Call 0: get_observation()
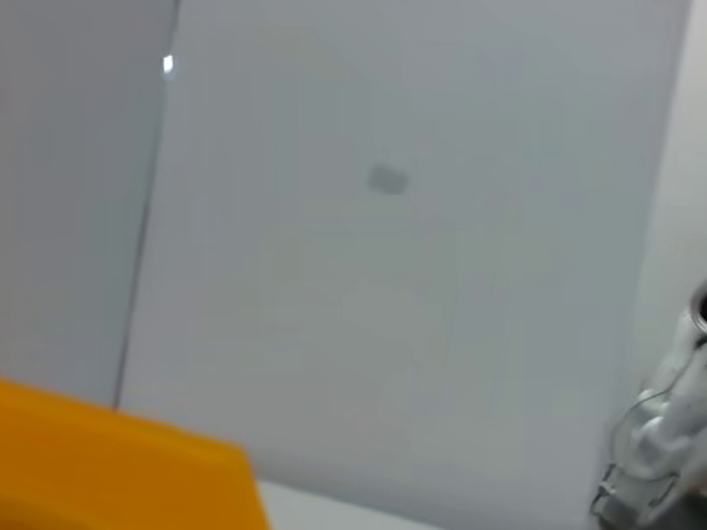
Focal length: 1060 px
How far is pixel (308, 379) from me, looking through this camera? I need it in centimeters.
88.4 cm
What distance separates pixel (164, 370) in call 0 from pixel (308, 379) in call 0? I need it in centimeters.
12.6 cm
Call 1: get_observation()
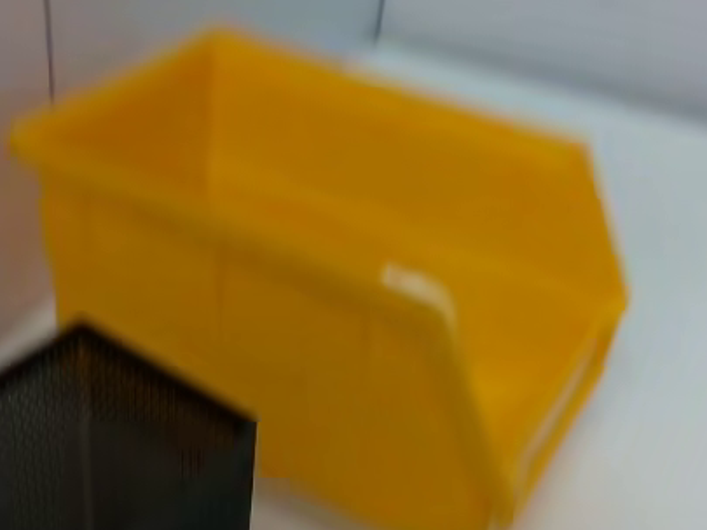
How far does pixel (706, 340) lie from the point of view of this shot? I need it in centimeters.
53.6 cm
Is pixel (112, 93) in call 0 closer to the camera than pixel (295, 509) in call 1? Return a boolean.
false
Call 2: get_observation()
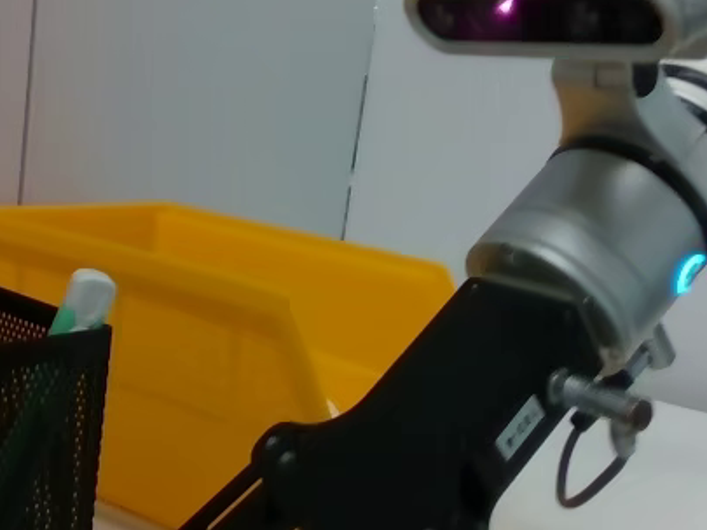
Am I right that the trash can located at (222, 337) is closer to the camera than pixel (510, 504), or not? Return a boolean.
true
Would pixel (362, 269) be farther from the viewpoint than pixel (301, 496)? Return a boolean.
true
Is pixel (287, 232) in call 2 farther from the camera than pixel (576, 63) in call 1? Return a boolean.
false
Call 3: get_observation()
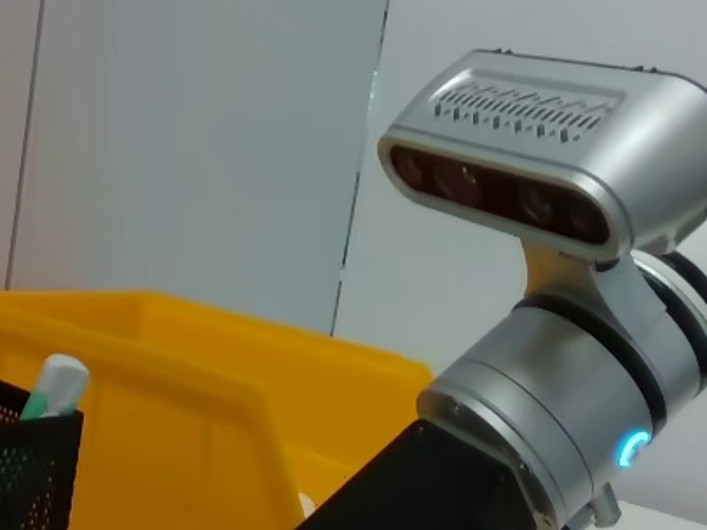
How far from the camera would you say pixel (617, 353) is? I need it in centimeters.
30.6 cm
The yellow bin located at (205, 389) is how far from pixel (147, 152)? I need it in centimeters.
27.5 cm
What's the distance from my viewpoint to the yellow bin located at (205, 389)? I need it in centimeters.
41.4 cm
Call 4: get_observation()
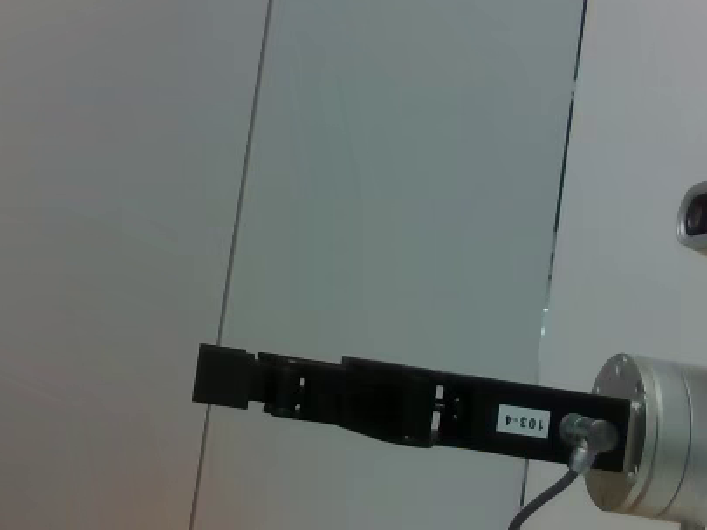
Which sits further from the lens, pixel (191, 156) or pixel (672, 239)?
pixel (672, 239)
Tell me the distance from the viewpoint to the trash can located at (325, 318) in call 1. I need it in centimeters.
36.7 cm
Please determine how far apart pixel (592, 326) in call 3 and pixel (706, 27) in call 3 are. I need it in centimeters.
58.1 cm
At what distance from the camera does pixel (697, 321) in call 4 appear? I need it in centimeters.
86.9 cm
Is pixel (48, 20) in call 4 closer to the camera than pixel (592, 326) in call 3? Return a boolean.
false
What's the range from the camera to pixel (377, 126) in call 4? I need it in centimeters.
71.9 cm
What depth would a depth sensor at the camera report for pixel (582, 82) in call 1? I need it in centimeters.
78.3 cm
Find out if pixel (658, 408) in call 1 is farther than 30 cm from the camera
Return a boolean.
true
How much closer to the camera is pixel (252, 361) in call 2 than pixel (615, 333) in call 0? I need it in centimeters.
43.4 cm
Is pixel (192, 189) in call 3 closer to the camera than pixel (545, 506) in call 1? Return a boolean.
false
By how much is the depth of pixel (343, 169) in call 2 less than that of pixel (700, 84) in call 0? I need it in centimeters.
156.4 cm
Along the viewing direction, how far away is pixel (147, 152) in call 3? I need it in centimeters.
65.2 cm
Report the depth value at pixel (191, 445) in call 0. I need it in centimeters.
52.1 cm
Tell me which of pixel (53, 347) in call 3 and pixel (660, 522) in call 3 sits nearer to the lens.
pixel (53, 347) in call 3
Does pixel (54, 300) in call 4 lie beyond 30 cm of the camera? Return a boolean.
true
